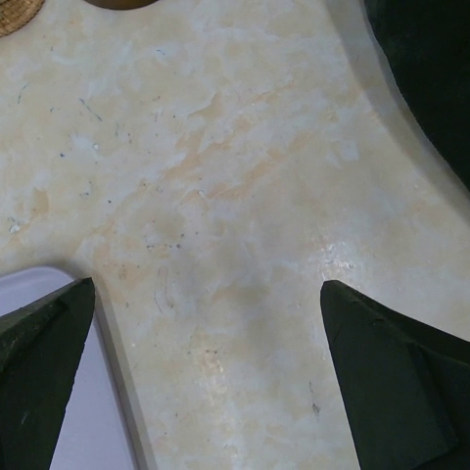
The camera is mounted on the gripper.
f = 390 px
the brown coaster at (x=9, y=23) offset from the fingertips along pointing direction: 22.3 cm
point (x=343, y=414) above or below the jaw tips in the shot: below
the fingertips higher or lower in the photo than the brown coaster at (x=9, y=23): lower
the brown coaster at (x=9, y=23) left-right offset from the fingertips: left by 15.0 cm
